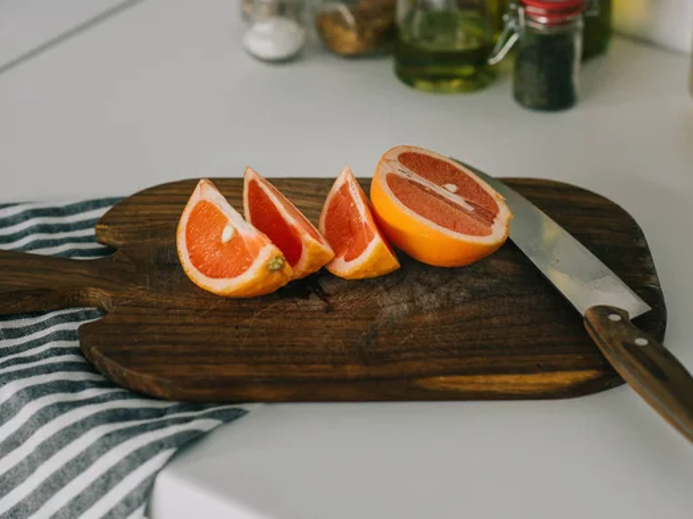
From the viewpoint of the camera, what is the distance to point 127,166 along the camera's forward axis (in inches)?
48.2

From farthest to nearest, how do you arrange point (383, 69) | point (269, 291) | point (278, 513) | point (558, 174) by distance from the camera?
point (383, 69)
point (558, 174)
point (269, 291)
point (278, 513)

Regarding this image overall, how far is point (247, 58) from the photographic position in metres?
1.41

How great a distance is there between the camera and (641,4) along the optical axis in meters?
1.35

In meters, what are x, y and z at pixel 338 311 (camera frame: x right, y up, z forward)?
(-0.01, -0.04, 0.92)

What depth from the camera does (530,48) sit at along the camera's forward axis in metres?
1.22

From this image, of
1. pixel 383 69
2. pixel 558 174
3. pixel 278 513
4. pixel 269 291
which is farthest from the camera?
pixel 383 69

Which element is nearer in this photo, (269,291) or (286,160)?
(269,291)

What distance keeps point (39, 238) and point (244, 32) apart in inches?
20.2

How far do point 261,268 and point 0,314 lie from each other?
0.82 feet

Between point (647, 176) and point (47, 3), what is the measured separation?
2.90ft

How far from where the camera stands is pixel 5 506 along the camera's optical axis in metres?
0.87

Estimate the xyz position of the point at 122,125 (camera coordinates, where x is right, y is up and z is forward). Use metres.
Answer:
(-0.27, 0.16, 1.30)

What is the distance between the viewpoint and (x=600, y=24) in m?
1.34

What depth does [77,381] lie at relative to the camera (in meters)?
0.89

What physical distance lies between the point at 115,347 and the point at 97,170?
375 millimetres

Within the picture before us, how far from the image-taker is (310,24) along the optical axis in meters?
1.44

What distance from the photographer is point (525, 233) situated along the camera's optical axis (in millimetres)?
989

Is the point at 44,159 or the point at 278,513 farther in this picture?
the point at 44,159

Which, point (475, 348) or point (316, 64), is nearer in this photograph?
point (475, 348)

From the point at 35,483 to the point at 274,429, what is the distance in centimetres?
19

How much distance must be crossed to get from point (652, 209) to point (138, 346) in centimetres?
54

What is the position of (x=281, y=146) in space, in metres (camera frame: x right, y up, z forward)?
(-0.07, 0.13, 1.24)
